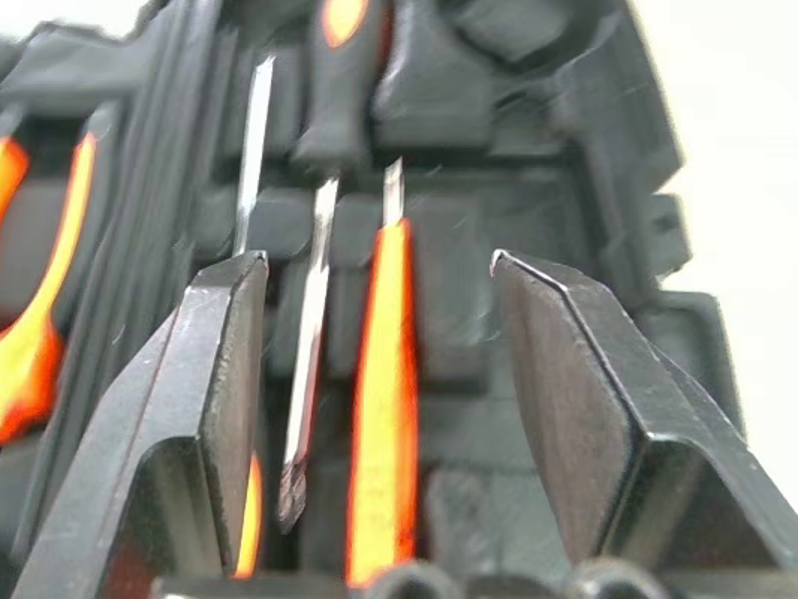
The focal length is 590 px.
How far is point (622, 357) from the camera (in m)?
0.071
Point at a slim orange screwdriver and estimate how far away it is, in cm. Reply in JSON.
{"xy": [382, 494], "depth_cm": 13.0}
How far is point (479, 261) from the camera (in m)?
0.157
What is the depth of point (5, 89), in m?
0.196
